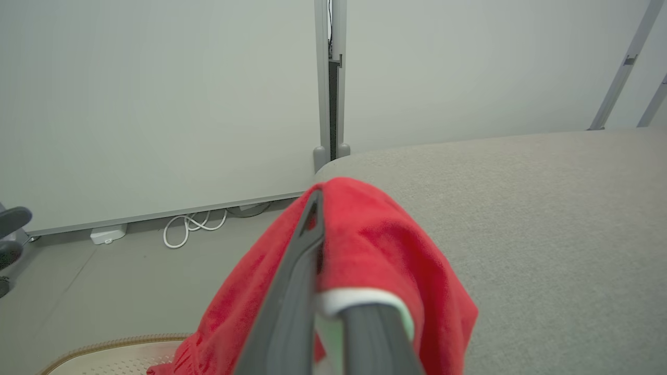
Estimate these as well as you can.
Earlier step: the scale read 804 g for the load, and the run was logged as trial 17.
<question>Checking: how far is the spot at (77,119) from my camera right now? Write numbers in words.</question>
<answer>twenty-four inches</answer>
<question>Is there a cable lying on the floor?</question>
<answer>Yes, a cable is lying on the floor near the wall panel.</answer>
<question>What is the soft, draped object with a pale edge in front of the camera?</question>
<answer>It is a piece of fabric, possibly a garment.</answer>
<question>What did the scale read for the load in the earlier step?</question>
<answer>It read 804 g.</answer>
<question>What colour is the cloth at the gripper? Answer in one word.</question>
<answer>Red</answer>
